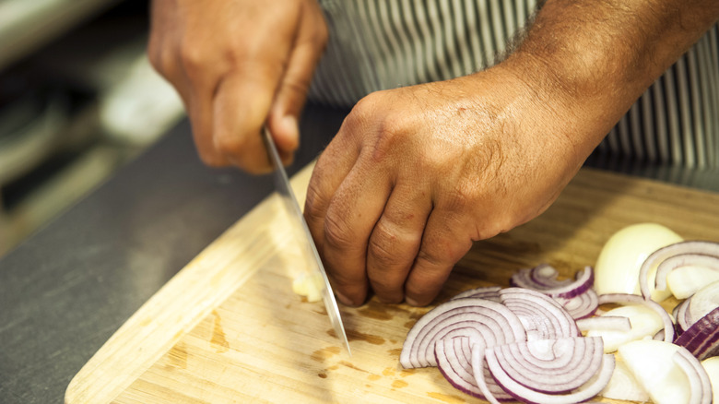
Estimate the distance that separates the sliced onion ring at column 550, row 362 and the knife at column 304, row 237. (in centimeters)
I get 17.7 cm.
